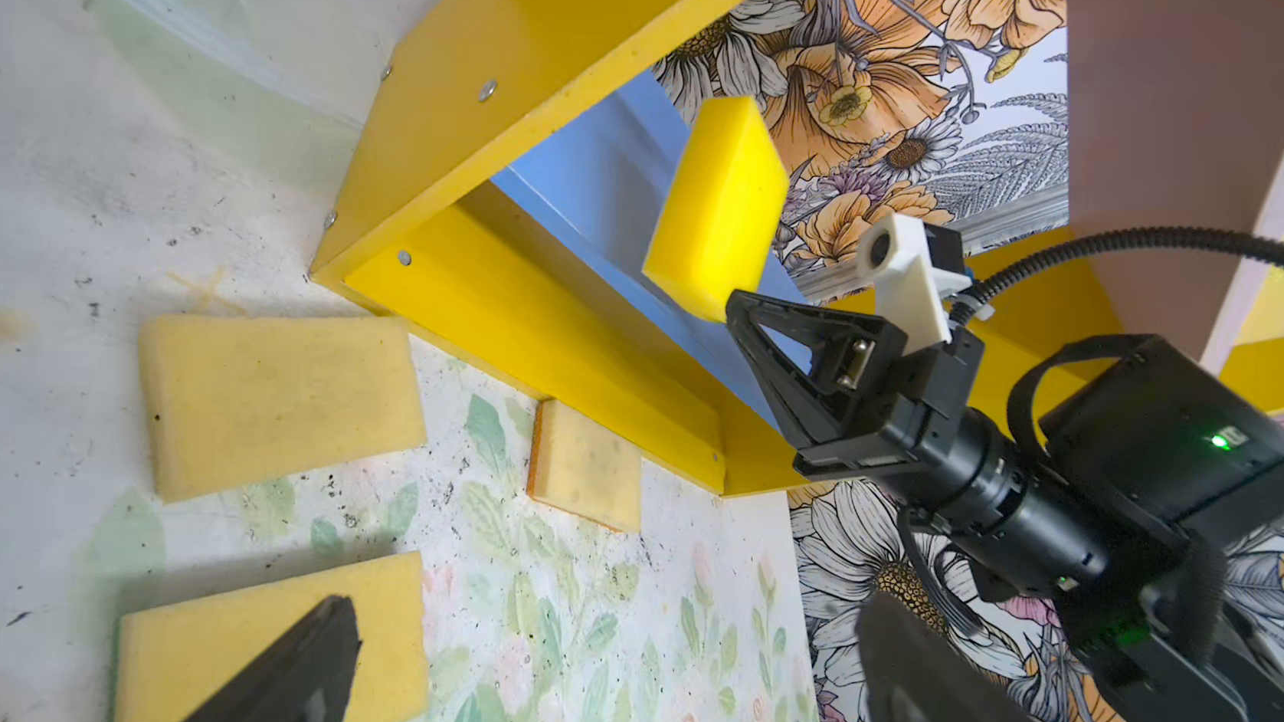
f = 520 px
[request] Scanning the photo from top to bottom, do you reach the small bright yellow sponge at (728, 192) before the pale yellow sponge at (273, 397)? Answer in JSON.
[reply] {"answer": "yes"}
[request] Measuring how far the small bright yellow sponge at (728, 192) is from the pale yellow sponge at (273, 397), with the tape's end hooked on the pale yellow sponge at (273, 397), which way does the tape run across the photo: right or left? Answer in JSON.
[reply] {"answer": "right"}
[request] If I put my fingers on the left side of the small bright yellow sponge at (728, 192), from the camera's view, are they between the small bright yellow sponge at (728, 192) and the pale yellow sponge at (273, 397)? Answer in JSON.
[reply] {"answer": "yes"}
